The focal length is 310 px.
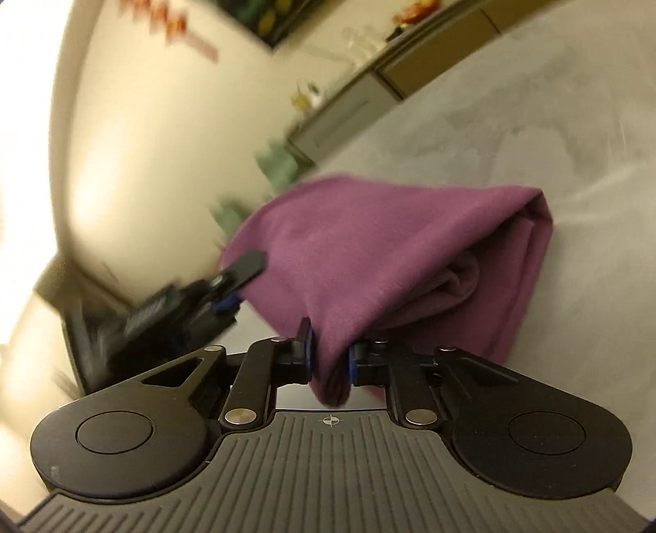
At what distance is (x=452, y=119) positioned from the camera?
345 mm

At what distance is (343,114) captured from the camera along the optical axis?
4.543 ft

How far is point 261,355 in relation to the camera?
0.089 meters

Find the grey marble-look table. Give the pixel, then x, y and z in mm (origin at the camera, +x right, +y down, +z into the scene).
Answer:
[574,135], at (209, -119, 185)

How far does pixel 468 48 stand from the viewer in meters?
0.978

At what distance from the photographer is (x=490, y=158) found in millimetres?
258

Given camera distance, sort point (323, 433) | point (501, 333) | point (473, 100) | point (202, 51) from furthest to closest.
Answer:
1. point (202, 51)
2. point (473, 100)
3. point (501, 333)
4. point (323, 433)

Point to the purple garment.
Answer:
[394, 262]

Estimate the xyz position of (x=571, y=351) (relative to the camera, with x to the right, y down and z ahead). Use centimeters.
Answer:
(13.3, 4.4, 12.9)

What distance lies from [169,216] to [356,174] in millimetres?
2600

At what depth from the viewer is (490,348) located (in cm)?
13.9

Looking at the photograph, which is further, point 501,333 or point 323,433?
point 501,333

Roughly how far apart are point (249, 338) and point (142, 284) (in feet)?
12.732

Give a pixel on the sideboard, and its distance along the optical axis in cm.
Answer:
[368, 94], 127.8 cm

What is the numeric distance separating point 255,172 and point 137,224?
1.524 m

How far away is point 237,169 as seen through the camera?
2.120m

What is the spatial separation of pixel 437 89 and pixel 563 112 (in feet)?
0.893

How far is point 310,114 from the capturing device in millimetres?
1413

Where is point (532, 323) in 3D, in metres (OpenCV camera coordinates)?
(0.116, 0.029, 0.150)

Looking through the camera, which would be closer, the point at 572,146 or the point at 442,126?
the point at 572,146
